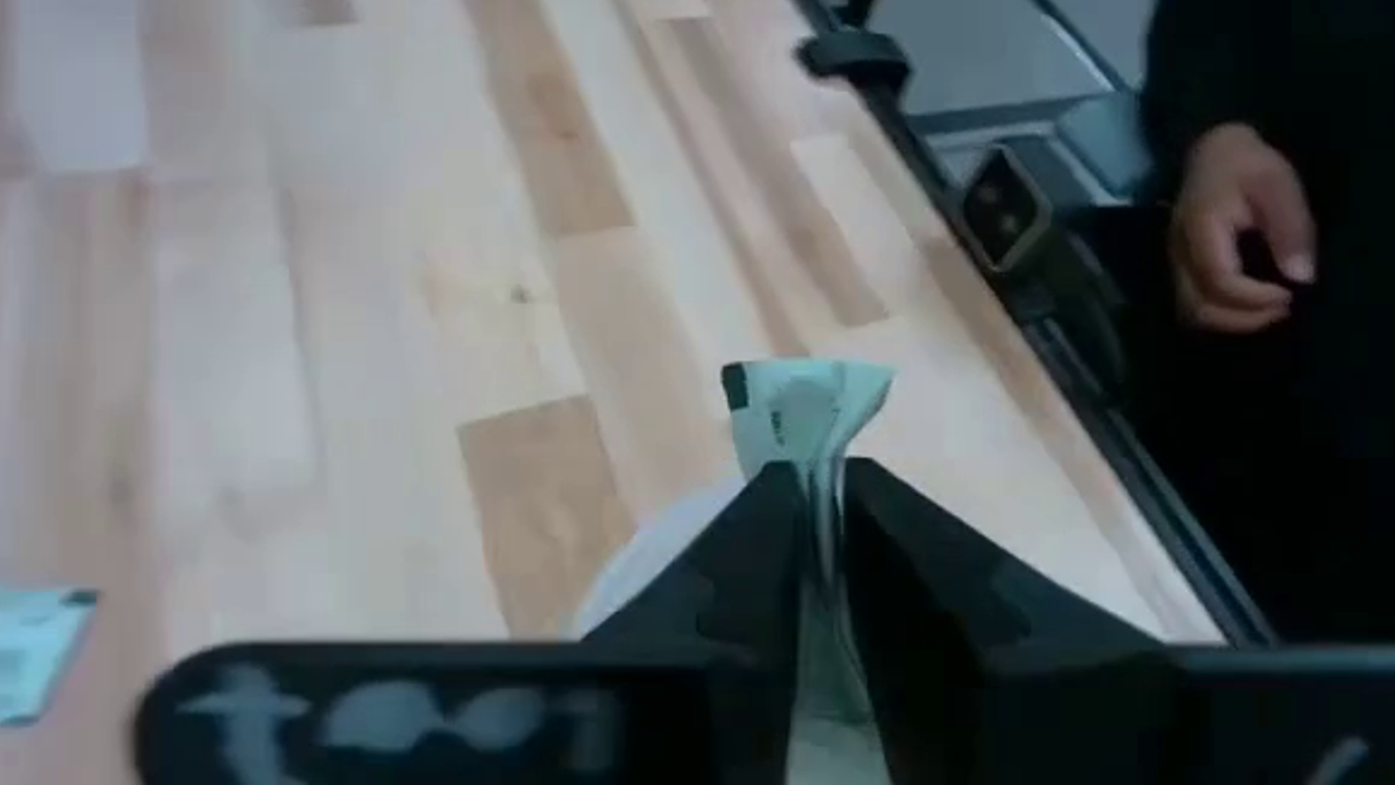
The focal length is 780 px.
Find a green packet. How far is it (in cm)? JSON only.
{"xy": [32, 617], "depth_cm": 20.8}
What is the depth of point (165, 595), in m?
0.22
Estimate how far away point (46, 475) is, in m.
0.23
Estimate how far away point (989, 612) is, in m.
0.06
